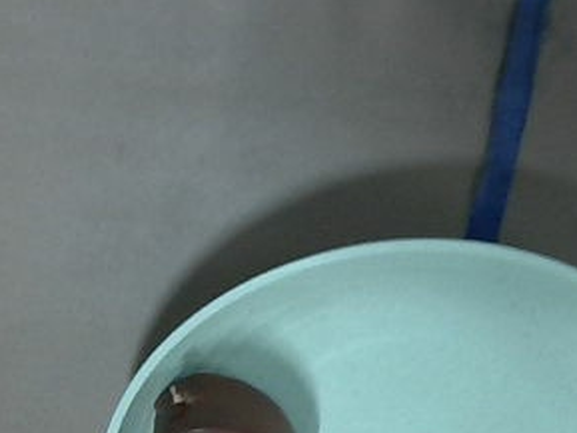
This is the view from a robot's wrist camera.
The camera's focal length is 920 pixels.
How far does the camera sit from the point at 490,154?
26 cm
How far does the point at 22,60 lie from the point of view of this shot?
26 cm
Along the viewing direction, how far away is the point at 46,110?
27 cm
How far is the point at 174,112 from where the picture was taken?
26 cm
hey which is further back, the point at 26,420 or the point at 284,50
the point at 26,420
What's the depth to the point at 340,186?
27 cm
